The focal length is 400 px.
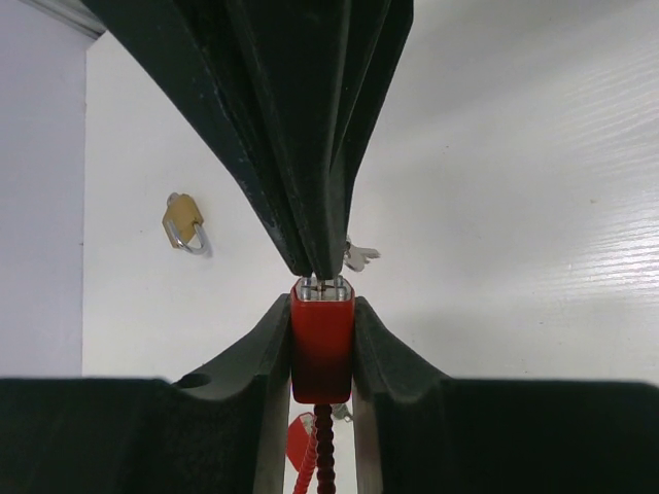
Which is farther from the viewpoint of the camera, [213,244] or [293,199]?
[213,244]

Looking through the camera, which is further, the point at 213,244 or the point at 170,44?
the point at 213,244

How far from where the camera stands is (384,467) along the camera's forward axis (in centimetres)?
6.4

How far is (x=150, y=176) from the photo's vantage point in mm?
507

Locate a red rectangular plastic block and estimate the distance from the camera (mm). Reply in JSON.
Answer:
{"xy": [321, 355], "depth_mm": 112}

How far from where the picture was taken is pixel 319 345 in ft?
0.366

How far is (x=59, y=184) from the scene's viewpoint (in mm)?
587

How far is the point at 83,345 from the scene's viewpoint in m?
0.568

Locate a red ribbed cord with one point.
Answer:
(327, 453)

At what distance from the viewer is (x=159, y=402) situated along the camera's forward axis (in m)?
0.038

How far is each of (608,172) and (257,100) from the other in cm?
23.3

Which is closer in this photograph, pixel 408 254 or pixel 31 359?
pixel 408 254

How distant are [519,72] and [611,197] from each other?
0.331 ft

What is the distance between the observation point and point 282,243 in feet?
0.343

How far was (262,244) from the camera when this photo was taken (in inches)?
15.09

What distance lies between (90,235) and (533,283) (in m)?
0.593

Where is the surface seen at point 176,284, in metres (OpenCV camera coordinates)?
(-0.177, 0.037, 0.455)

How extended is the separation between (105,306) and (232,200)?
10.83 inches

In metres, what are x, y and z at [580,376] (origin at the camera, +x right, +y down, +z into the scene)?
(0.143, 0.072, 0.229)
